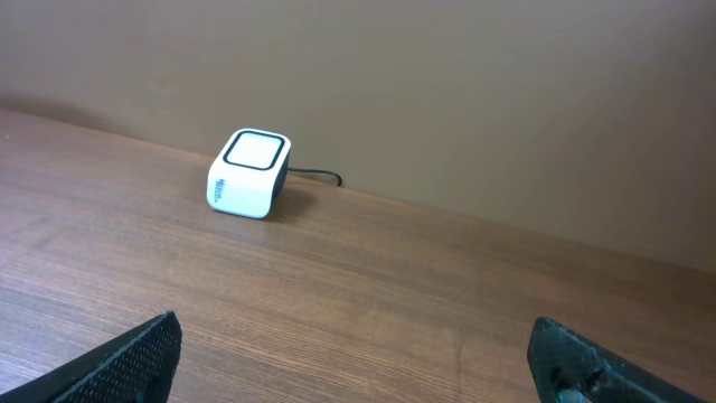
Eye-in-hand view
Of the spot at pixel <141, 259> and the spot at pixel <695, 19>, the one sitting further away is the spot at pixel <695, 19>.
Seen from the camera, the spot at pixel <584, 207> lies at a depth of 23 inches.
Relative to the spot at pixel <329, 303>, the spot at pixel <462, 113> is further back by 7 inches.
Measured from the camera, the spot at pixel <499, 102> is 21 inches away.
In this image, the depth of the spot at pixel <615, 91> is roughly 20 inches.
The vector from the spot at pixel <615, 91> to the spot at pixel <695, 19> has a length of 4 inches.
